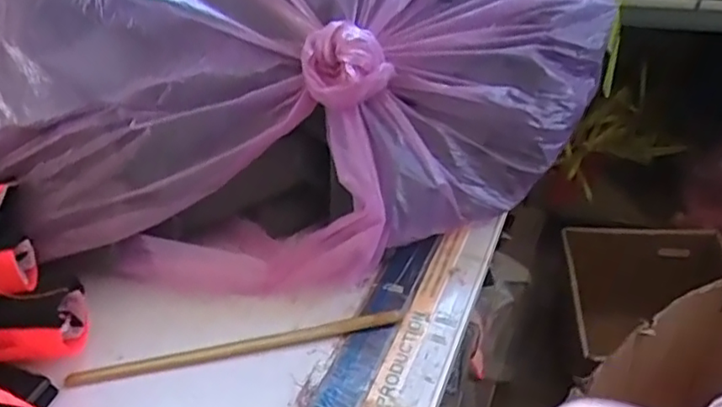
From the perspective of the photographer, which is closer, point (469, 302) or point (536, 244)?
point (469, 302)

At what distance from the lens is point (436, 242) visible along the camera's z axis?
0.733 m

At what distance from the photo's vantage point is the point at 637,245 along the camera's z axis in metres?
1.418

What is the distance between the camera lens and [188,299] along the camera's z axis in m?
0.703

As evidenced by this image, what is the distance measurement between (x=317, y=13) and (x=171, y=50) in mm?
173

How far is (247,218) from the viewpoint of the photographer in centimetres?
77.9

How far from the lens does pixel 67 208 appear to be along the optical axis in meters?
0.689

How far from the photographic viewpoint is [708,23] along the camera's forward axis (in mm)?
1334

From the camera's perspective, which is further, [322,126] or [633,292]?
[633,292]

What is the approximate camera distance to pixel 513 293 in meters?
1.407

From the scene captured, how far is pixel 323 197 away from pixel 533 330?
3.387 feet

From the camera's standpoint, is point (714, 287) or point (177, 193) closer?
point (177, 193)

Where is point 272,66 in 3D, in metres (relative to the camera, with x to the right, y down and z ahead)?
(-0.100, -0.155, 0.709)

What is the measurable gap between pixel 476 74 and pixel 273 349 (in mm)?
386

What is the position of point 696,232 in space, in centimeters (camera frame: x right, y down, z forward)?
(73.1, 6.4, 138.0)

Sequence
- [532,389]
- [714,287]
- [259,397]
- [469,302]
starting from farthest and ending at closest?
[532,389] → [714,287] → [469,302] → [259,397]

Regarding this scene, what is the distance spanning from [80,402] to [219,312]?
0.166 metres

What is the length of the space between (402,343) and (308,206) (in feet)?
0.686

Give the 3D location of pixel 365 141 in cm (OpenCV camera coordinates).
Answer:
(0.5, -6.6, 67.4)

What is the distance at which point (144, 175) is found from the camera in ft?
2.277

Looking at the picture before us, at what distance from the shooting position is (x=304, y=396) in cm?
59.1

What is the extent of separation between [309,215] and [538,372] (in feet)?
3.398

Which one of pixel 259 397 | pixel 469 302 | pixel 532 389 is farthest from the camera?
pixel 532 389
